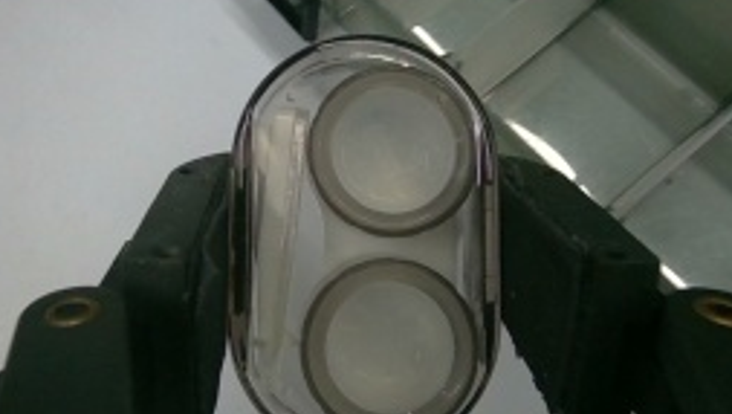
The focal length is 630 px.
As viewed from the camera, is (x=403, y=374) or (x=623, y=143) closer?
(x=403, y=374)

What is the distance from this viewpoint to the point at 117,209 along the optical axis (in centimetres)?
18.1

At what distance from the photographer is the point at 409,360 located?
0.268ft

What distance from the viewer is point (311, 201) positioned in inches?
3.26

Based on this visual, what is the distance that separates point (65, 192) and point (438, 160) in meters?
0.14

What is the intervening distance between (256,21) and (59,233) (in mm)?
89

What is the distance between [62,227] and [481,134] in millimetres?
143

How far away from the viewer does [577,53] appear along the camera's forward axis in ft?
0.62

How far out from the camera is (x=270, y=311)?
8.3 cm

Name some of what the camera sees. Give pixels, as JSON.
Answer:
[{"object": "clear oval case", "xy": [363, 244]}]

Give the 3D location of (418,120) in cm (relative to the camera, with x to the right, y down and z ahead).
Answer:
(0.7, -1.2, 8.3)

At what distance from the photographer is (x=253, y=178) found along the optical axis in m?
0.09

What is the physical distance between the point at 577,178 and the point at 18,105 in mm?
172

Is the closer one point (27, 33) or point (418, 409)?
point (418, 409)

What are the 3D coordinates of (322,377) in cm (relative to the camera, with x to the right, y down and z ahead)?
(-0.6, 2.1, 8.1)

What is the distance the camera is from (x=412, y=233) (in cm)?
8.3

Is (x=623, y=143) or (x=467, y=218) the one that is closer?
(x=467, y=218)

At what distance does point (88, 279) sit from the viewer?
17.6 cm
